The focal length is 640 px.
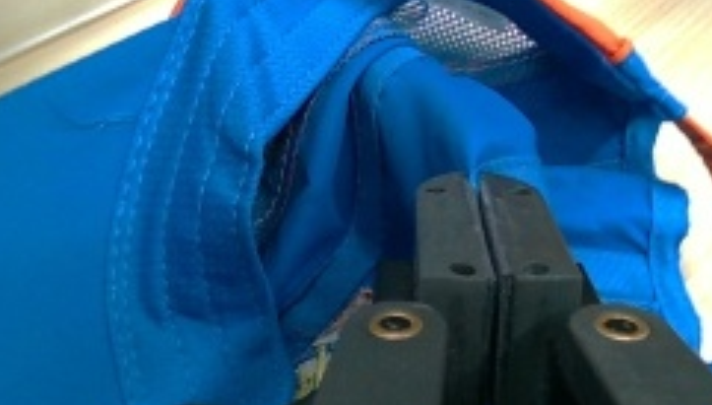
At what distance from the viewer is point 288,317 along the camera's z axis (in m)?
0.126

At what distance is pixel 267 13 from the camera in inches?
5.03

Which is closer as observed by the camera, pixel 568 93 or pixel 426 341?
pixel 426 341

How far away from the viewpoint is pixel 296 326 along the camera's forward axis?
125 millimetres

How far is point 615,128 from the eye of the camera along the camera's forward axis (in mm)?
144

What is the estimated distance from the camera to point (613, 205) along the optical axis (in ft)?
0.372

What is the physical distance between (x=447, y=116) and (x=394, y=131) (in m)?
0.011

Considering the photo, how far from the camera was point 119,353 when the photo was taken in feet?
0.358

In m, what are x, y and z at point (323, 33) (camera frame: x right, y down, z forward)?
(-0.006, -0.033, 0.131)

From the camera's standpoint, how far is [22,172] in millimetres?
143

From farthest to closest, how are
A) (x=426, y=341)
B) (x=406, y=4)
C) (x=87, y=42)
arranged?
1. (x=87, y=42)
2. (x=406, y=4)
3. (x=426, y=341)

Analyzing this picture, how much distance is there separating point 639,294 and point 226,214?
0.072 metres

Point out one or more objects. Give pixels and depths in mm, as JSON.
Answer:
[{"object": "cloth", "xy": [28, 320], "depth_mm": 115}]

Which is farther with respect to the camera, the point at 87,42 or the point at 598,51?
the point at 87,42

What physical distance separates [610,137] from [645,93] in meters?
0.015

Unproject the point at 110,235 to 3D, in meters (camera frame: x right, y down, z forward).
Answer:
(-0.042, 0.006, 0.116)

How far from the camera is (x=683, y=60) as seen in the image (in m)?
0.197

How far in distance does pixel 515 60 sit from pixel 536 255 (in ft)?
0.271
